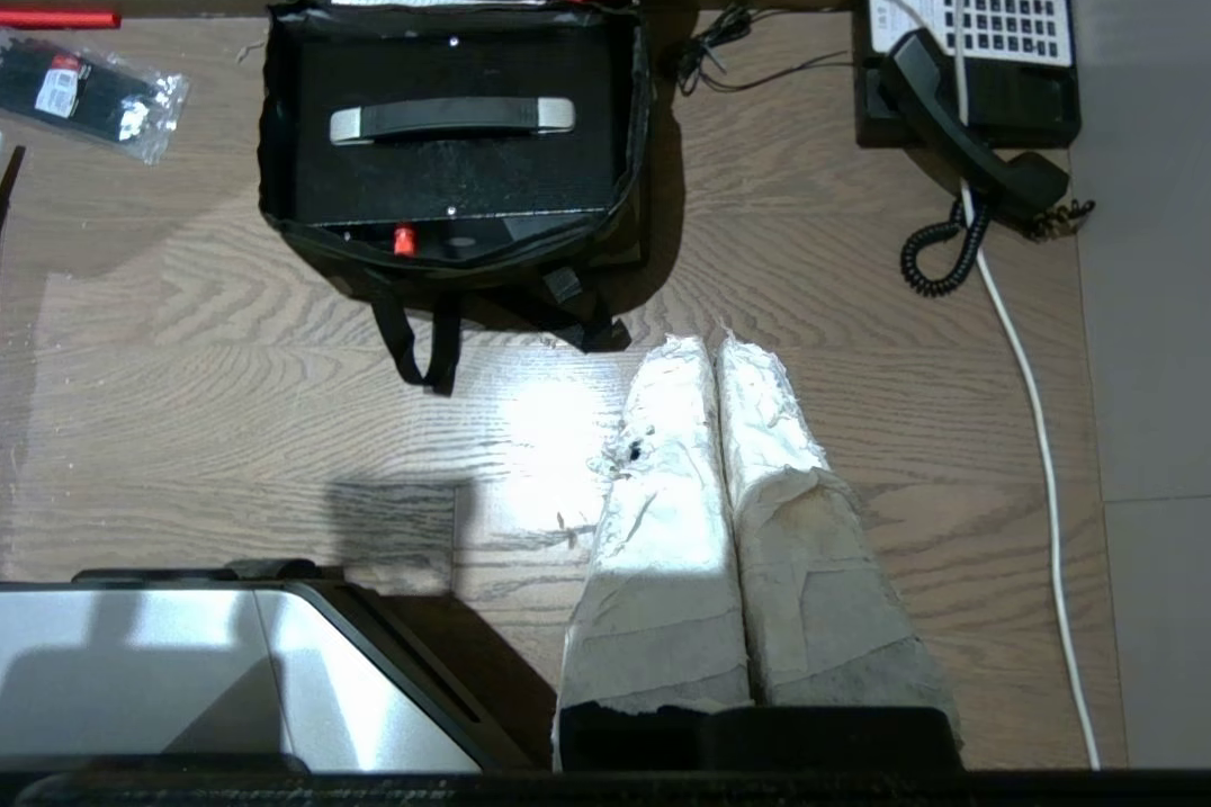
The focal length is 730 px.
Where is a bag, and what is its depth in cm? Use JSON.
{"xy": [438, 250], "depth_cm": 59.3}
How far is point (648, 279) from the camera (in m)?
0.72
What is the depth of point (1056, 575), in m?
0.67
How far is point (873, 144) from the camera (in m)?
0.74
